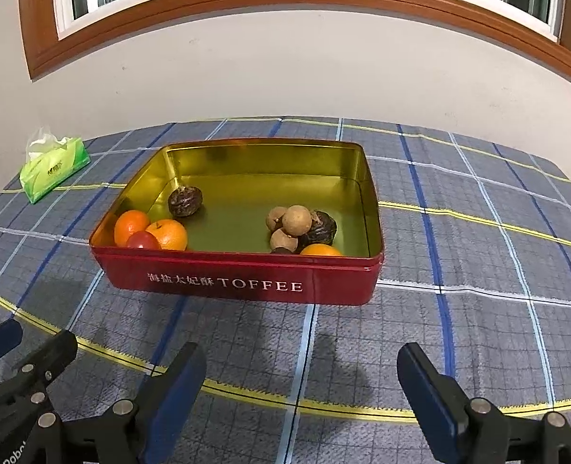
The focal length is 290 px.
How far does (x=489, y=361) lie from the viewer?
0.168m

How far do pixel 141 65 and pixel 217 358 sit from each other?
2.297 ft

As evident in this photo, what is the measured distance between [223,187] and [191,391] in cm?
27.6

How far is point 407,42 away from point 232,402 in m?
0.665

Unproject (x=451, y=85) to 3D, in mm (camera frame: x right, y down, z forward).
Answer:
(356, -340, 519)

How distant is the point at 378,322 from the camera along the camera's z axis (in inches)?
7.96

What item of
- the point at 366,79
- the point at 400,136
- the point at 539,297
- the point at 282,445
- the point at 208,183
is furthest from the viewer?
the point at 366,79

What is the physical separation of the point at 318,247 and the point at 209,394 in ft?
0.427

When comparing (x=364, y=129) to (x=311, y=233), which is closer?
(x=311, y=233)

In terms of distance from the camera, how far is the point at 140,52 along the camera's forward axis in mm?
547

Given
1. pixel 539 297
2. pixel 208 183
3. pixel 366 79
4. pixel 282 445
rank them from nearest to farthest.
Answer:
pixel 282 445, pixel 539 297, pixel 208 183, pixel 366 79

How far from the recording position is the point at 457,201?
0.318 metres

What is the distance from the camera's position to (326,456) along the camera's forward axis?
0.134 metres

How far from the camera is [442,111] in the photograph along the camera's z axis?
564 mm

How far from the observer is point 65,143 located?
0.396 meters

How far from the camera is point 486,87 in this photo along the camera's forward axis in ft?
1.624

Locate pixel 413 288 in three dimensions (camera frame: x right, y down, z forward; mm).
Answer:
(106, 45, 224)

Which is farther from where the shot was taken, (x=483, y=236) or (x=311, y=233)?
(x=483, y=236)

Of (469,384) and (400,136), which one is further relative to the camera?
(400,136)

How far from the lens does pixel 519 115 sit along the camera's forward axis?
1.668 ft

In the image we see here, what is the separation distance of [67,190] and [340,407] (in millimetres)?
498

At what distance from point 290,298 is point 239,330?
45 mm

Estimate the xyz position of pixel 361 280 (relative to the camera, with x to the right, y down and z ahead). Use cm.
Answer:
(5.2, 3.3, 19.4)
